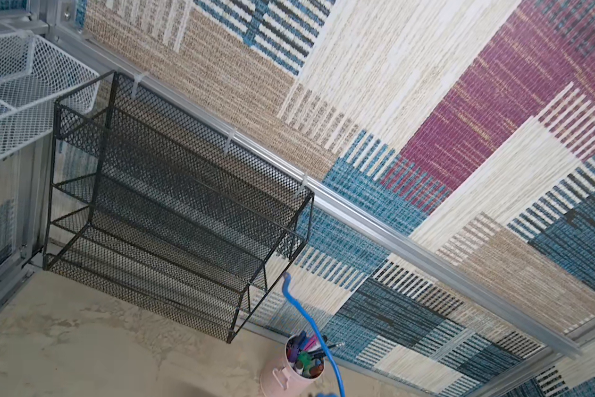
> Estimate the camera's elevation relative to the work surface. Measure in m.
0.609
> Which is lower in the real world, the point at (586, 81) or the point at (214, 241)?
point at (214, 241)
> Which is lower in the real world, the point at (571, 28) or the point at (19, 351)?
point at (19, 351)
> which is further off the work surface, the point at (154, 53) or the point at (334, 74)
point at (334, 74)
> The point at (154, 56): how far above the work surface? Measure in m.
0.416
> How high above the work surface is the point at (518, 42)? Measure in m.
0.708
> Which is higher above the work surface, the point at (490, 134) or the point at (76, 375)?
point at (490, 134)
